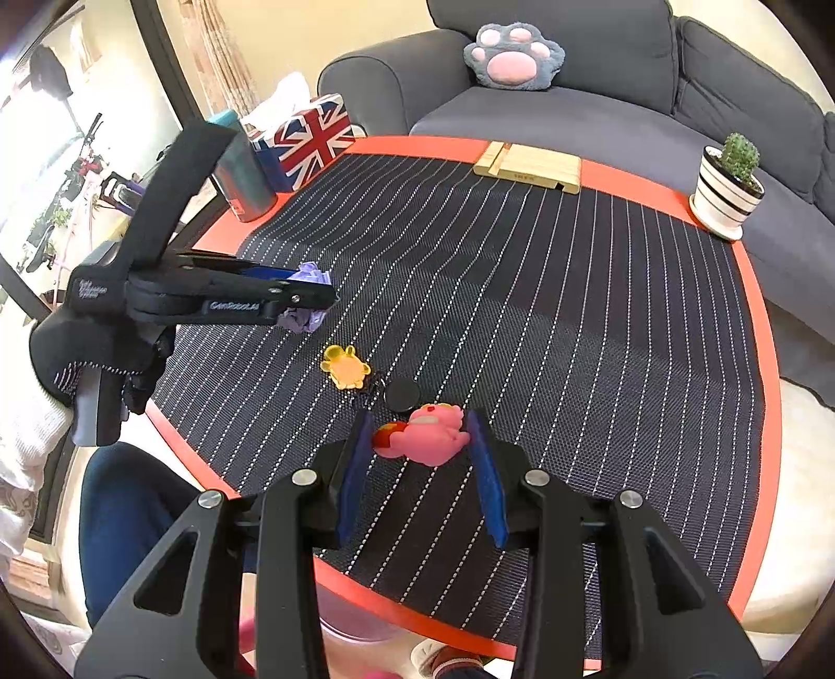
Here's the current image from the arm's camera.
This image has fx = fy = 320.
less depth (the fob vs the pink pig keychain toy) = The pink pig keychain toy
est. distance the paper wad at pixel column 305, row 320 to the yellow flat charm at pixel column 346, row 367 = 46 millimeters
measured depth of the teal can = 332 millimeters
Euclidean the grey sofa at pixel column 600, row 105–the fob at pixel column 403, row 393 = 895 millimeters
